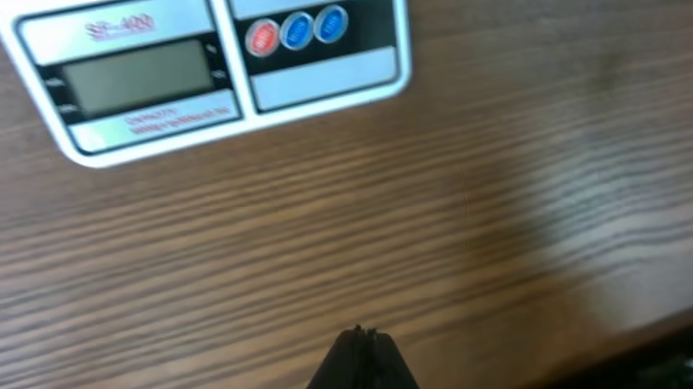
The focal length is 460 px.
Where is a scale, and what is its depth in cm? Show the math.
Location: (221, 61)
Endpoints: (7, 50), (411, 50)
Size in the image = 411 - 7 = 404 px
Actual size ≈ 15.6 cm
Distance = focal length * actual size / size in the image = 460 * 15.6 / 404 = 17.8 cm
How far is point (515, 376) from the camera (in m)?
0.337
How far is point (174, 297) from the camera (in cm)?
23.9
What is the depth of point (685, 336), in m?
0.369
